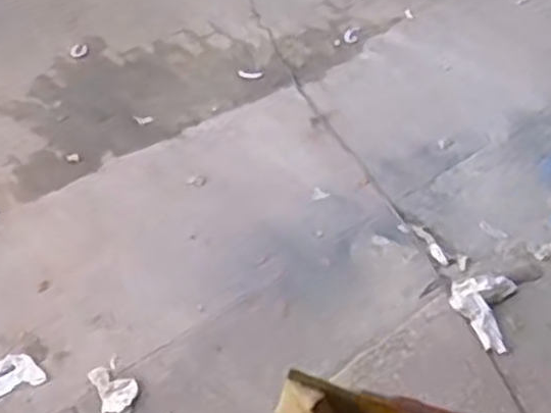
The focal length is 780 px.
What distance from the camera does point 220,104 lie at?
2819 mm

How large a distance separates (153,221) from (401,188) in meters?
0.723

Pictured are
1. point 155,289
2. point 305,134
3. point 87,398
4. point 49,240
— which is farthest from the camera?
point 305,134

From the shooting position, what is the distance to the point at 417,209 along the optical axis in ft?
7.220

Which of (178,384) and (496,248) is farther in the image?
(496,248)

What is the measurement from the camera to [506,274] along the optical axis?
1.984 m

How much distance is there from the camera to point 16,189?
98.81 inches

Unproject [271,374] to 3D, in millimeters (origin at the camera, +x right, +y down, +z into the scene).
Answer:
(-9, 398, 1861)

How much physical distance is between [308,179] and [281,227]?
0.222 meters

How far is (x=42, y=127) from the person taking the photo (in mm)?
2740

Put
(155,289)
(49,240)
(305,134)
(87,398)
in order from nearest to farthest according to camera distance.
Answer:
(87,398) → (155,289) → (49,240) → (305,134)

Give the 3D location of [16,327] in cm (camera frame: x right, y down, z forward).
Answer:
(-66.0, 31.0, 199.7)

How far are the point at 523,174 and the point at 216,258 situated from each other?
915mm

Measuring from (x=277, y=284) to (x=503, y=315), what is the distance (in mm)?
561

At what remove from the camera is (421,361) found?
72.50 inches

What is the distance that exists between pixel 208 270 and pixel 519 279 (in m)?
0.798

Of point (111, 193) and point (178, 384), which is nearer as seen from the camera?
point (178, 384)

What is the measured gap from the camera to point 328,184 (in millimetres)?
2315

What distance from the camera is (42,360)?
6.170ft

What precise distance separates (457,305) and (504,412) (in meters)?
0.278

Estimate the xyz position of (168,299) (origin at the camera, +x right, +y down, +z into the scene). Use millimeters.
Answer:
(-273, 237, 2004)

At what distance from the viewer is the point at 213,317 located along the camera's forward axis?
6.418 feet

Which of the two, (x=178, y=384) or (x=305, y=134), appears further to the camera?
(x=305, y=134)
